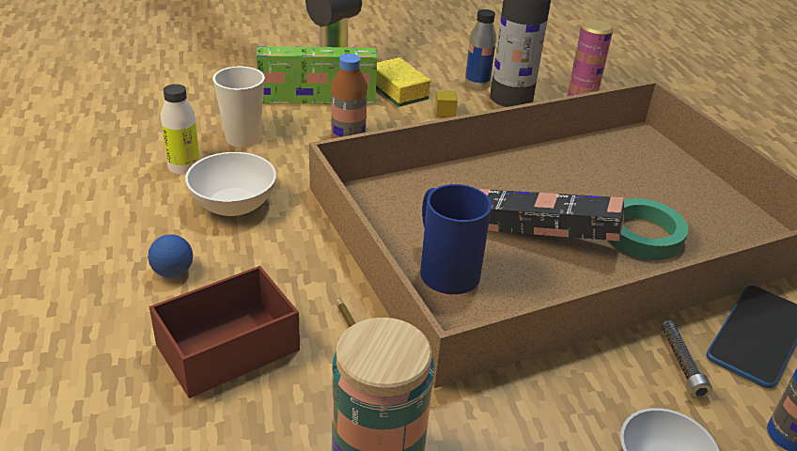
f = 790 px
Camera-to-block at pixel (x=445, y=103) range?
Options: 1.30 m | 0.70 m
1.30 m
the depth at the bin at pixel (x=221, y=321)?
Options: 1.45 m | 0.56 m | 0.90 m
0.90 m
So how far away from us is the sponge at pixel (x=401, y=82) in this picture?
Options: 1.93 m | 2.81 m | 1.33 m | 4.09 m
1.33 m
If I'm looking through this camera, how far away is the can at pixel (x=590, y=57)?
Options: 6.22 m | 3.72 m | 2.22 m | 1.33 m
1.33 m
